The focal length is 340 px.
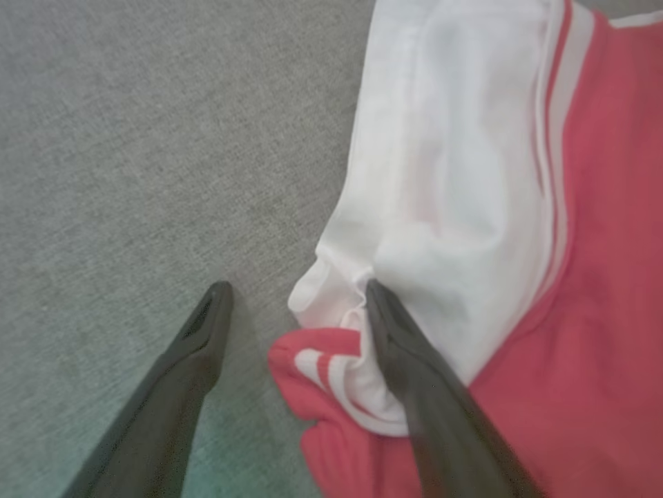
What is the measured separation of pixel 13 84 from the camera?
0.104m

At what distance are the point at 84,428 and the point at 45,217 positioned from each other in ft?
0.204

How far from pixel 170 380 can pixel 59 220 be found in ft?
0.218

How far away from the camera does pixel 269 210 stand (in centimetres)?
10.6

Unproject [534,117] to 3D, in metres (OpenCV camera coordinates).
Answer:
(0.059, -0.038, 0.104)

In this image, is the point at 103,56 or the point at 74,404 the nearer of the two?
the point at 74,404

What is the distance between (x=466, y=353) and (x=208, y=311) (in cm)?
6.7

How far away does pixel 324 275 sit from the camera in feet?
0.330

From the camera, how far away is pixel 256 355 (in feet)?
0.307

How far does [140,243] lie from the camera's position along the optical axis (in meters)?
0.095

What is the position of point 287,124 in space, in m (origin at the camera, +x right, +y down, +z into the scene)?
(-0.015, -0.043, 0.116)

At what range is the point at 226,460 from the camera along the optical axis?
0.279ft

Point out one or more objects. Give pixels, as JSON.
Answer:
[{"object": "garment", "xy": [615, 242]}]

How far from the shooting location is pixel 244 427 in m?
0.088

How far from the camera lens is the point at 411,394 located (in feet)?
0.241

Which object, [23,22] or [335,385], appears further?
[23,22]

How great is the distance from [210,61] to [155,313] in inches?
3.55

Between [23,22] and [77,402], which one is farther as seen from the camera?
[23,22]
